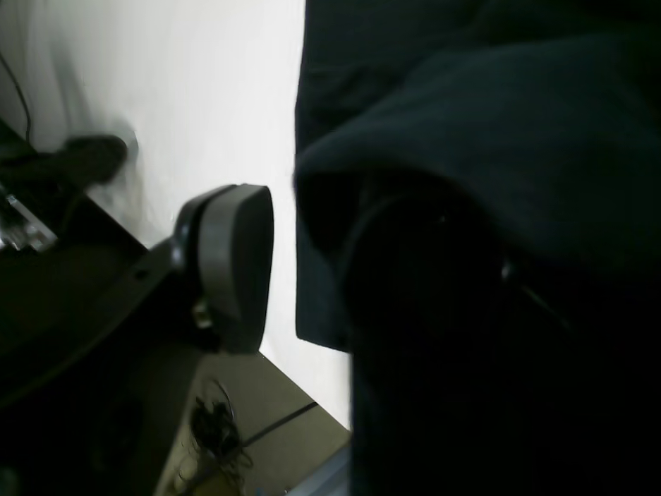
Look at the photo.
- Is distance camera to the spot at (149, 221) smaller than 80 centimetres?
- Yes.
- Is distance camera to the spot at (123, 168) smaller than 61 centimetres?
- Yes.
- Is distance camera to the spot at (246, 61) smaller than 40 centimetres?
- Yes.
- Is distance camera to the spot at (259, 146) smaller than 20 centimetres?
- No.
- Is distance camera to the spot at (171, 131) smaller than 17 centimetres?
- No.
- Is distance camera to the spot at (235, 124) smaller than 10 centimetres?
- No.
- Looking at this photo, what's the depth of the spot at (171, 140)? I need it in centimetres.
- I'd estimate 33.6 centimetres.
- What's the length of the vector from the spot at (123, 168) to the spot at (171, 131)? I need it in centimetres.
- I get 10.9 centimetres.
